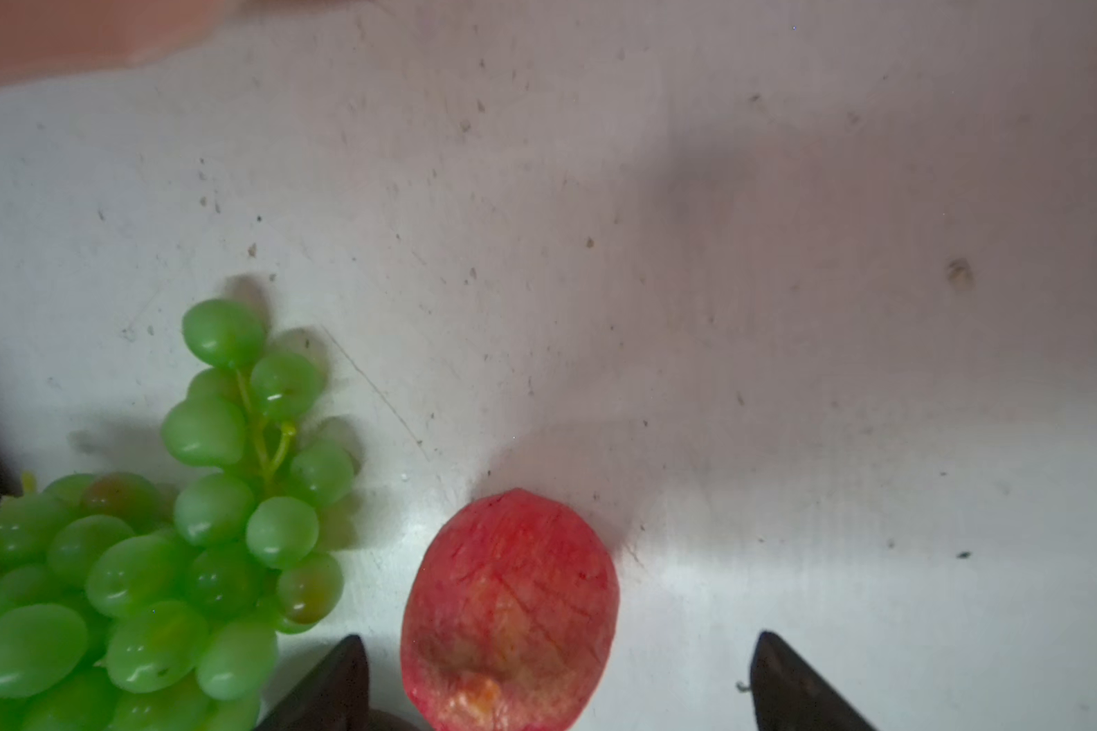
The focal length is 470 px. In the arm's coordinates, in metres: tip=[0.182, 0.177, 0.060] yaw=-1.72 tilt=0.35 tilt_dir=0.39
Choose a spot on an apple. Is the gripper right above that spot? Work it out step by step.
Apple: at (511, 625)
Spot straight below the gripper: (555, 628)
Error right in the picture ≈ -0.010 m
Error up in the picture ≈ 0.000 m
Picture right, in the arm's axes = (cos(yaw), sin(yaw)) = (cos(-1.72), sin(-1.72)) = (-0.149, -0.989)
Picture up, in the arm's axes = (-sin(yaw), cos(yaw)) = (0.989, -0.149)
Move = error right · picture right + error up · picture up = -0.010 · (-0.149, -0.989) + 0.000 · (0.989, -0.149) = (0.001, 0.010) m
New position = tip + move = (0.182, 0.177) + (0.001, 0.010) = (0.183, 0.187) m
Length of the move = √(0.001² + 0.010²) = 0.010 m
Lined up (within 0.02 m)? 0.010 < 0.02, so yes
